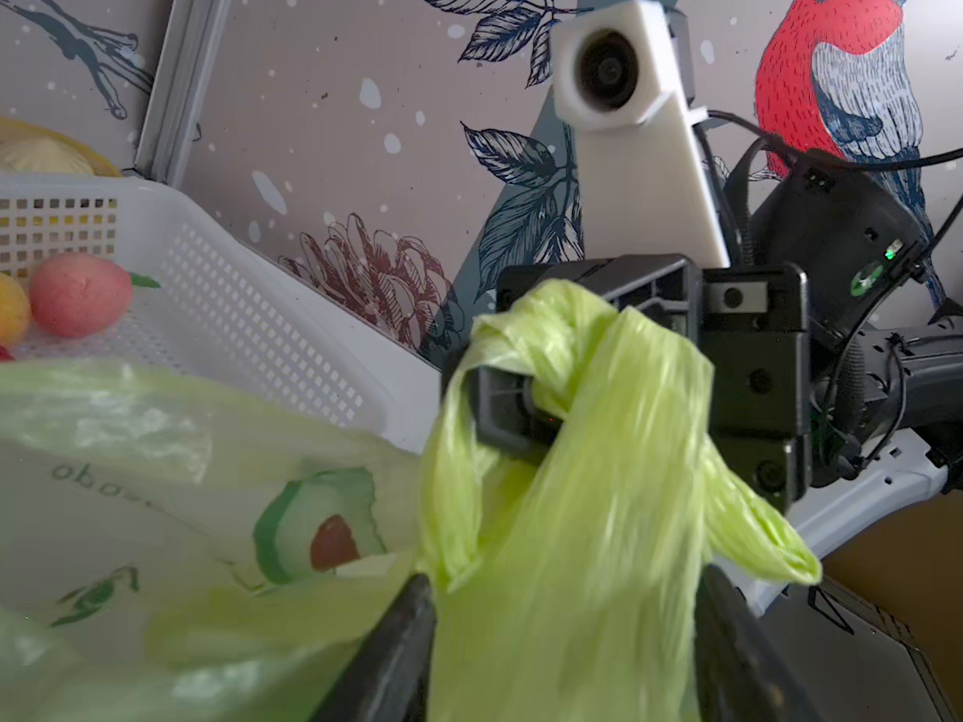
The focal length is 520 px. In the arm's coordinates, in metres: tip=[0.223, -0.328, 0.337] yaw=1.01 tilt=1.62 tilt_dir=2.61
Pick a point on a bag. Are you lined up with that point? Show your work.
Bag: pixel (564, 487)
Going straight down, the gripper lands at: (556, 592)
Error right in the image ≈ -0.007 m
Error up in the image ≈ 0.009 m
Image right, in the arm's axes = (cos(yaw), sin(yaw)) = (cos(1.01), sin(1.01)) = (0.532, 0.847)
Image up, in the arm's axes = (-sin(yaw), cos(yaw)) = (-0.847, 0.532)
Move = error right × image right + error up × image up = -0.007 × (0.532, 0.847) + 0.009 × (-0.847, 0.532) = (-0.011, -0.001) m
Goal = tip + move = (0.223, -0.328) + (-0.011, -0.001) = (0.212, -0.329) m
Distance to move = √((-0.011)² + (-0.001)²) = 0.011 m
Lined up (within 0.02 m)? 0.011 < 0.02, so yes
